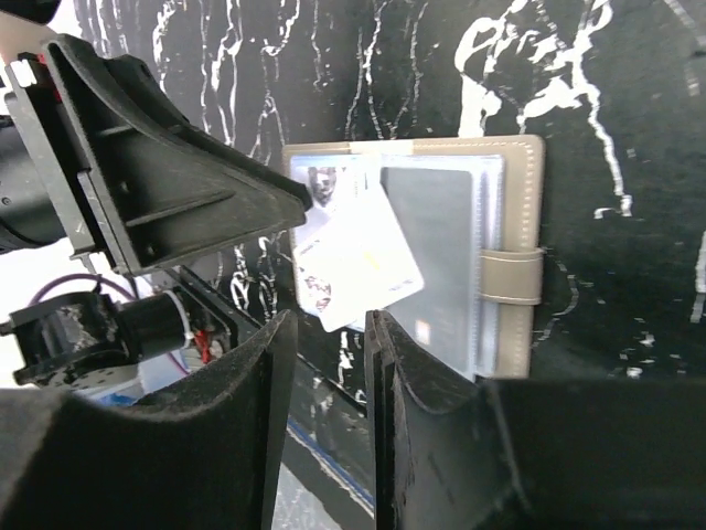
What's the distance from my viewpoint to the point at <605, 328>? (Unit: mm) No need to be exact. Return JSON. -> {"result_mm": 156}
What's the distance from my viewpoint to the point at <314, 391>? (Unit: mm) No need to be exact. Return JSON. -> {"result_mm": 320}
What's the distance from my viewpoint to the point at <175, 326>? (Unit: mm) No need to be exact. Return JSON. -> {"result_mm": 432}
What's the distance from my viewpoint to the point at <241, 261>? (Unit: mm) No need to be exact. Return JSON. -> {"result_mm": 354}
